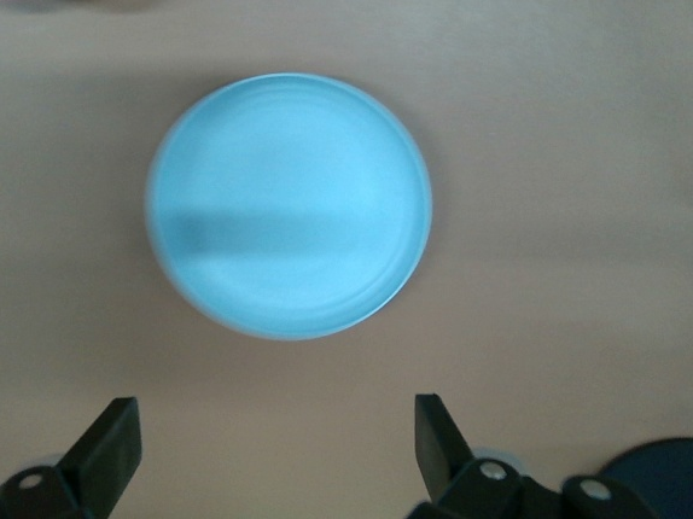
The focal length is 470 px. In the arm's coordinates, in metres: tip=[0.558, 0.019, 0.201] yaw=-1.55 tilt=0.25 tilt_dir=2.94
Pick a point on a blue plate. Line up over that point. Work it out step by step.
Blue plate: at (289, 192)
Spot straight below the gripper: (307, 213)
Gap right in the picture: about -0.014 m
Gap up in the picture: about 0.016 m
Picture right, in the arm's axes = (cos(yaw), sin(yaw)) = (cos(-1.55), sin(-1.55)) = (0.021, -1.000)
Picture up, in the arm's axes = (-sin(yaw), cos(yaw)) = (1.000, 0.021)
Move = gap right * picture right + gap up * picture up = -0.014 * (0.021, -1.000) + 0.016 * (1.000, 0.021) = (0.016, 0.014) m
New position = tip + move = (0.558, 0.019) + (0.016, 0.014) = (0.574, 0.033) m
Length of the move = sqrt(0.016^2 + 0.014^2) = 0.021 m
Lined up before the move (within 0.02 m)? 0.021 >= 0.02, so no
